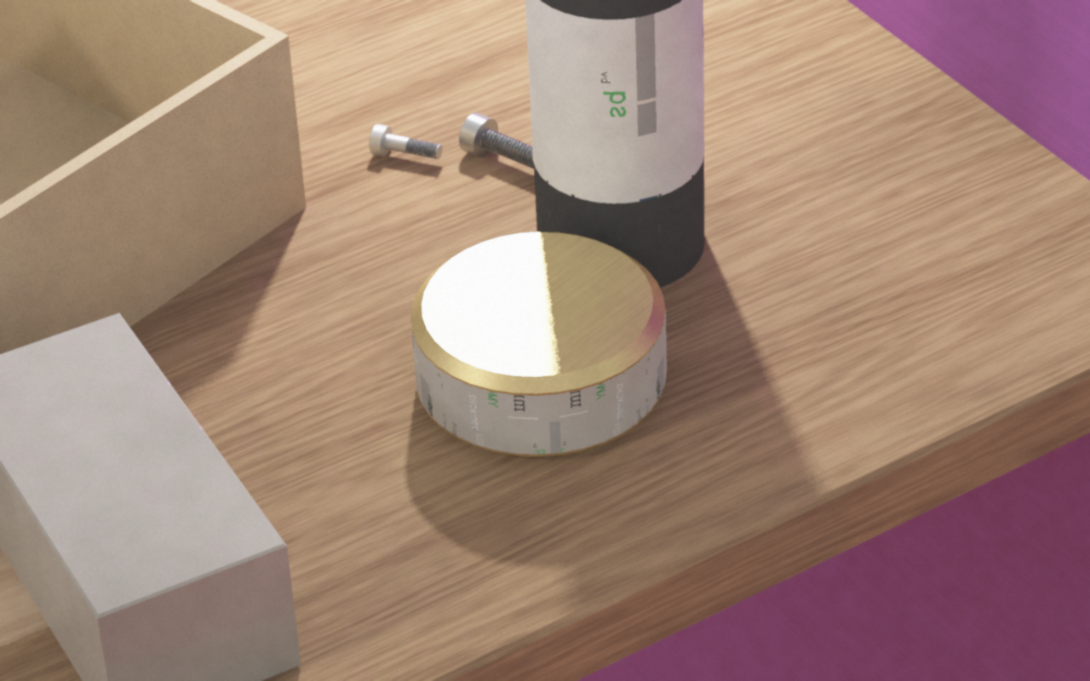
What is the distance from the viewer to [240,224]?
1163 millimetres

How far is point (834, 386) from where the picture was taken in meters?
1.099

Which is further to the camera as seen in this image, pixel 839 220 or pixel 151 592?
pixel 839 220

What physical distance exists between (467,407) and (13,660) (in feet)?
0.555

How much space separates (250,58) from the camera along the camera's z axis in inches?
44.53

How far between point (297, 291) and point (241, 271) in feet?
0.079

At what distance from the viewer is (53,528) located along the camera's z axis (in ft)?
3.220

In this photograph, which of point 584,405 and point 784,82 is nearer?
point 584,405

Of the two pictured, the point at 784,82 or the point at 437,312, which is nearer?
the point at 437,312

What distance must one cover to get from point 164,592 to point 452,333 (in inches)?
6.29

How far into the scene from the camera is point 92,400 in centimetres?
102.7

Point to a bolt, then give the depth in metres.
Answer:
(400, 144), 1.204 metres

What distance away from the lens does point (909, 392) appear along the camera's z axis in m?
1.095

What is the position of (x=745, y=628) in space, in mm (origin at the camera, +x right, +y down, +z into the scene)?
(97, 140, 1577)

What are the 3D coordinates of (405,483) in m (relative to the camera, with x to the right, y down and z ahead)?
(-0.046, 0.047, 1.069)

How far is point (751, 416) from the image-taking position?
3.571 ft

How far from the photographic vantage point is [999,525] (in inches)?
52.43

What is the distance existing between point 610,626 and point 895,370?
14.7 cm
